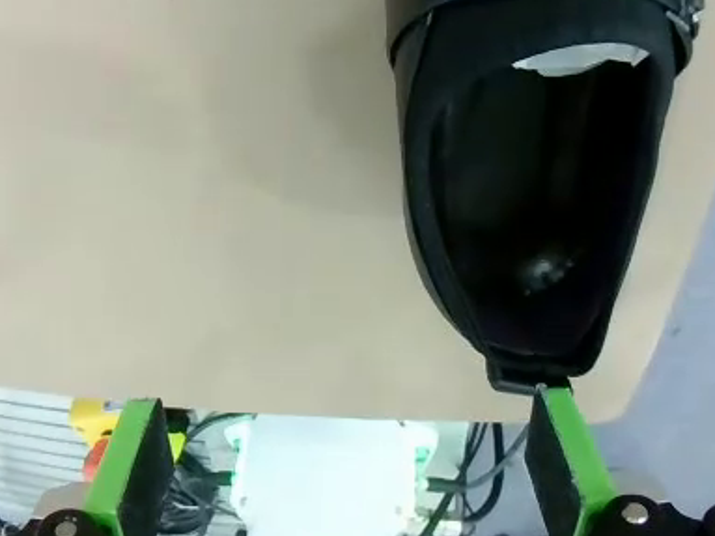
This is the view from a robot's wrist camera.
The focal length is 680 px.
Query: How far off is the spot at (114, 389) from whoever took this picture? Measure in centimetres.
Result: approx. 37.2 cm
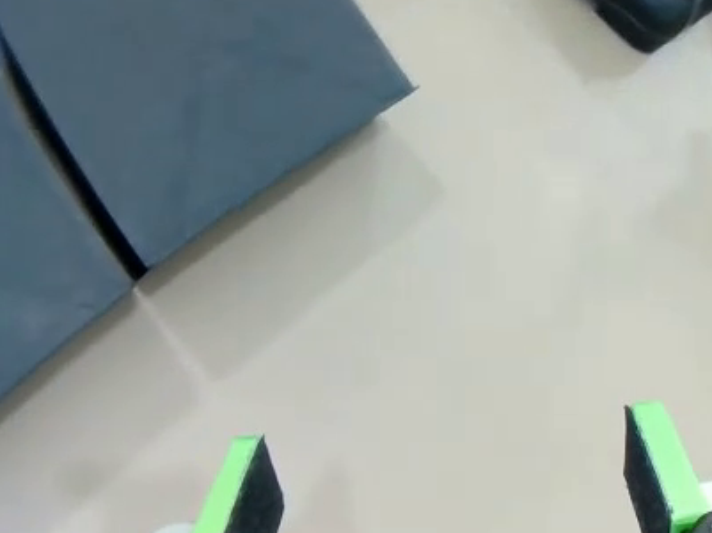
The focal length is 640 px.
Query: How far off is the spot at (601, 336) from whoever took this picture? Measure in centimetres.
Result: approx. 46.6 cm
